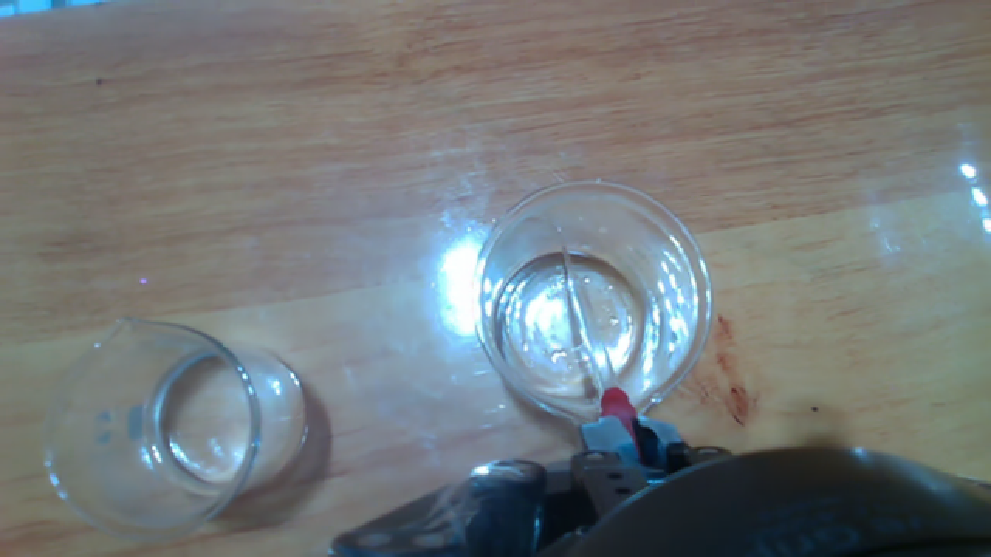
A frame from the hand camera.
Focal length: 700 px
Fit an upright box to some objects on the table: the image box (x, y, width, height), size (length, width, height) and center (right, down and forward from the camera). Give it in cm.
clear glass beaker: [477, 181, 234, 241], [10.3, 10.0, 2.6], [4.4, 1.0, 32.0] cm

